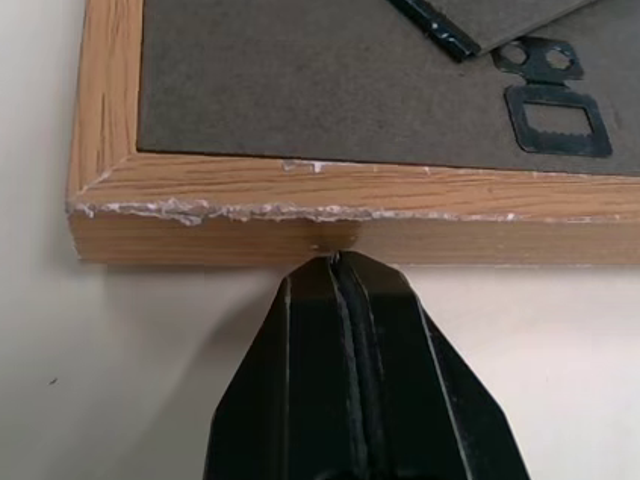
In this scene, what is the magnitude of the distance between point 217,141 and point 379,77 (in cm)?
3.3

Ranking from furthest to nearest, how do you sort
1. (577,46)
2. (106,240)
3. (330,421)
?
(577,46) → (106,240) → (330,421)

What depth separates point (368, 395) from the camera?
0.212ft

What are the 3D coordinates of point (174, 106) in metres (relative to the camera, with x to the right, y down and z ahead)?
(-0.022, -0.020, 0.089)

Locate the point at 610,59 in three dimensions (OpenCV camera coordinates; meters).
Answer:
(0.059, -0.037, 0.122)

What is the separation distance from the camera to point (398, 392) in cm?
6.5

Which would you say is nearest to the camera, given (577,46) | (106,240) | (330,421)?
(330,421)

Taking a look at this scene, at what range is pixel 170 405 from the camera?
0.316 ft

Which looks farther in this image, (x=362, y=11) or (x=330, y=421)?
(x=362, y=11)

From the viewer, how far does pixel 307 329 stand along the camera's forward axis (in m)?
0.071

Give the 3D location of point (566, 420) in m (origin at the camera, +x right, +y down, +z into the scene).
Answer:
(0.045, 0.033, 0.112)

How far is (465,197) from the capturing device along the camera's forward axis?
3.68 inches

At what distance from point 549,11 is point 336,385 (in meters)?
0.094

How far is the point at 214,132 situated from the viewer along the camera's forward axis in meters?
0.089

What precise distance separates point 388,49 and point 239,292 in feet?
0.168

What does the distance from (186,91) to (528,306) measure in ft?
0.254

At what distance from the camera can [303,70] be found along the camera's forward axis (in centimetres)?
9.9

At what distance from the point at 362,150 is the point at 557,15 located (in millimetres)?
58

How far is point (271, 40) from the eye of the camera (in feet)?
0.330

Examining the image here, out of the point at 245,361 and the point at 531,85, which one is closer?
the point at 245,361

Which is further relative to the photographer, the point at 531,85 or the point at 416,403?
the point at 531,85

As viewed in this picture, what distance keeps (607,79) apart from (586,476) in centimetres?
7.5

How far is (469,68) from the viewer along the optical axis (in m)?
0.111
